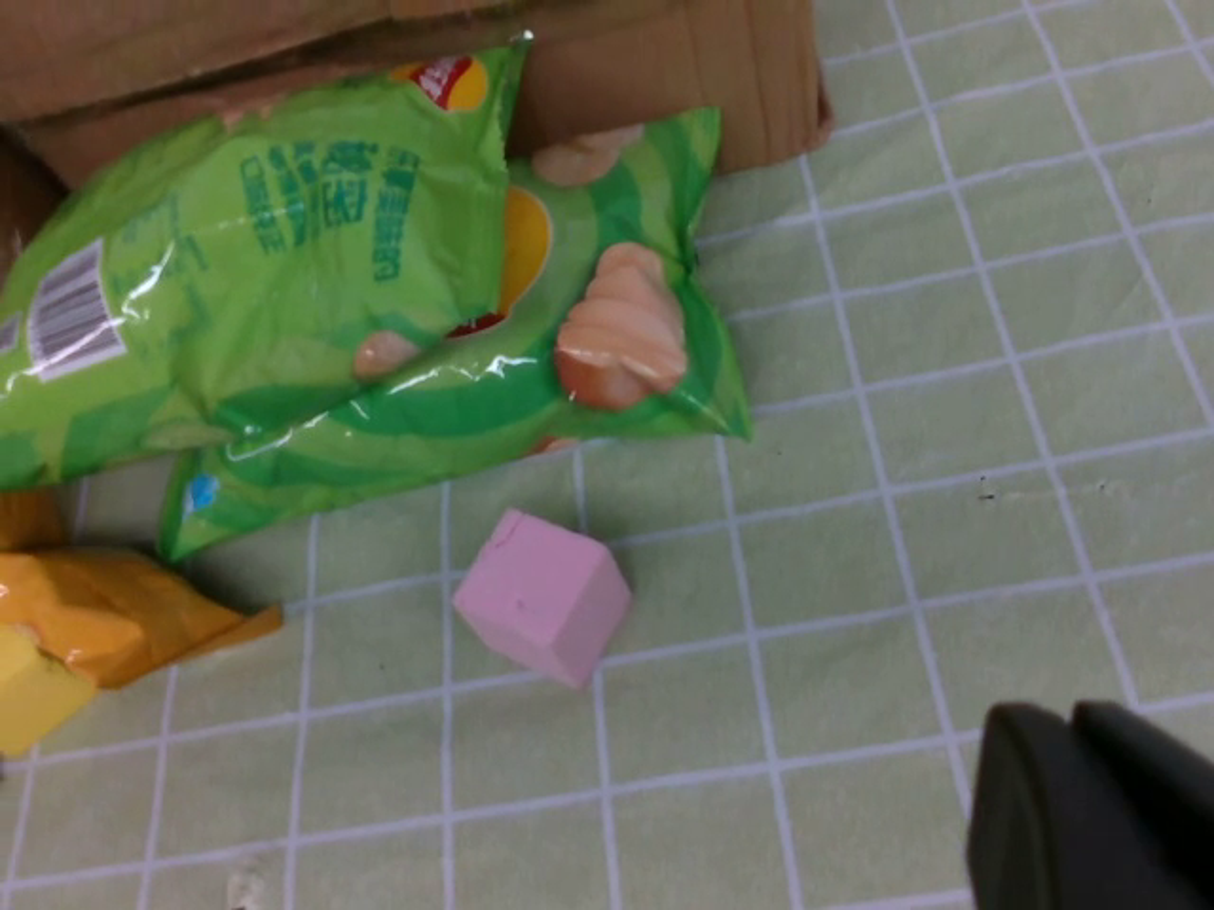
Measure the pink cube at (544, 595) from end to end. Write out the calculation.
True size ≈ 4.8 cm
Endpoints: (476, 561), (615, 631)
Apparent size = √((615 - 476)² + (631 - 561)²) = 156 px
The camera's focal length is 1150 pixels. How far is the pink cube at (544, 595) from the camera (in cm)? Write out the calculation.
Depth = focal length · true size / apparent size = 1150 · 4.8 / 156 = 35.4 cm
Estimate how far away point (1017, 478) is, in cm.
34.9
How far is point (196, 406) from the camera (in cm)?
34.8
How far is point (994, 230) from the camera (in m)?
0.399
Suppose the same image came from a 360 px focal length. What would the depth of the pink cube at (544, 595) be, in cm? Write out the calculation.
Depth = focal length · true size / apparent size = 360 · 4.8 / 156 = 11.1 cm
